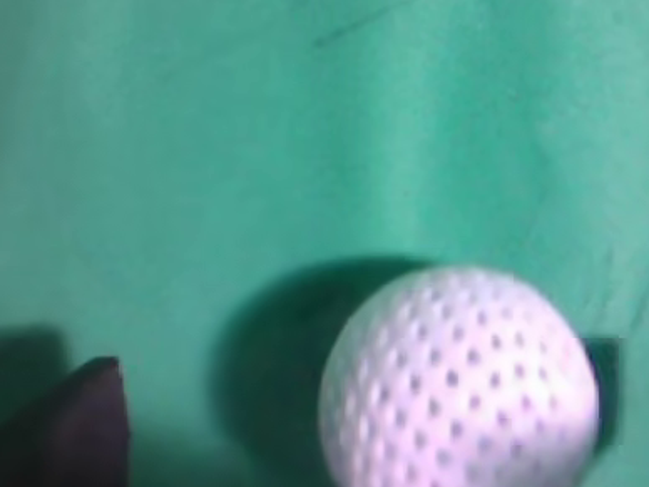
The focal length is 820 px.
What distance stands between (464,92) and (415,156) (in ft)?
0.046

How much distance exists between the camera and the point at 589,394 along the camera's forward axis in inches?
4.60

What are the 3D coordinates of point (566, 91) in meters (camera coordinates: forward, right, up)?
(0.136, 0.041, 0.026)

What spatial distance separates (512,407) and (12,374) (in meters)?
0.101

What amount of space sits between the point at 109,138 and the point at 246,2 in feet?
0.113

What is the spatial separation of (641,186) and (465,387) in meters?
0.055

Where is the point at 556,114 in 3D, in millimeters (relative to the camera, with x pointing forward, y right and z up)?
(137, 40, 22)

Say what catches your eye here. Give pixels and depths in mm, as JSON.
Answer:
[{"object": "ball", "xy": [459, 414], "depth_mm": 110}]

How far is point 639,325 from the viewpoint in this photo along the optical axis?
14.7 cm

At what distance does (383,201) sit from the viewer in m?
0.146

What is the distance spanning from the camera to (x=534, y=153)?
140mm

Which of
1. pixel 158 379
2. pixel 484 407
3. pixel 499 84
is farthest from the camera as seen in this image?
pixel 158 379

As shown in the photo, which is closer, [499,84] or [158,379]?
[499,84]

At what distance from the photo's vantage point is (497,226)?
0.475ft

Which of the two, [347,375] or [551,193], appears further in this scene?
[551,193]

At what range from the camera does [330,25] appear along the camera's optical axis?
0.453 ft

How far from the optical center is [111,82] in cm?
14.6

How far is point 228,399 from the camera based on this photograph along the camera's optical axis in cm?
16.2
